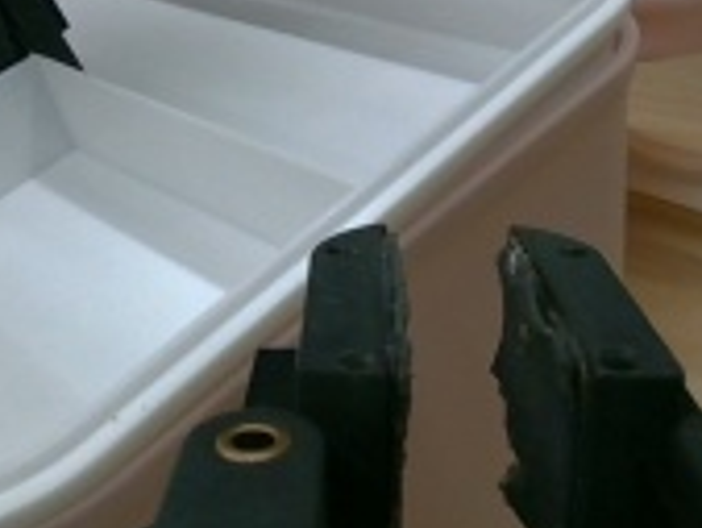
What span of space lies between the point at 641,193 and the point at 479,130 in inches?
8.60

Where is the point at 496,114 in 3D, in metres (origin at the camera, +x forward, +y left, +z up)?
(0.132, -0.022, 0.022)

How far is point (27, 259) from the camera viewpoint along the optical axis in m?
0.18

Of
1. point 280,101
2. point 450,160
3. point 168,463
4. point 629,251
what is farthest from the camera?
point 629,251

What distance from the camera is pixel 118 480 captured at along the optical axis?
9.2 cm

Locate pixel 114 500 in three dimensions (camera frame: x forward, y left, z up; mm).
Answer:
(91, 24, -24)

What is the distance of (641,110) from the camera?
37.3 centimetres

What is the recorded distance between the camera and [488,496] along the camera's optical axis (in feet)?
0.61

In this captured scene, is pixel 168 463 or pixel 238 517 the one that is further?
pixel 168 463

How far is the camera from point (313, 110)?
213 millimetres

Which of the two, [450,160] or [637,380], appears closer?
[637,380]

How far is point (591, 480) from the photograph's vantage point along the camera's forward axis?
73mm

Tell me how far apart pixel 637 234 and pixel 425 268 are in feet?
0.66

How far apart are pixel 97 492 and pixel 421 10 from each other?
153mm

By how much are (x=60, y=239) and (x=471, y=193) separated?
3.71 inches

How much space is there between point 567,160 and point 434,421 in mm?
52

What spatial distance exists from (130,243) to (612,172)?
0.10 m

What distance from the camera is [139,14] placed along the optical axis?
27.0 cm

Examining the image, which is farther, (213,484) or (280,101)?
(280,101)

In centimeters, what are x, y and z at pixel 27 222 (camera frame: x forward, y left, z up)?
(19.4, 6.9, 0.9)

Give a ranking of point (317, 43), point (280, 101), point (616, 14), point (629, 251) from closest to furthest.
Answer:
point (616, 14), point (280, 101), point (317, 43), point (629, 251)

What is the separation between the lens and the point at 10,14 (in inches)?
7.95

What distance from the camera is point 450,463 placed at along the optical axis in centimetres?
16.9
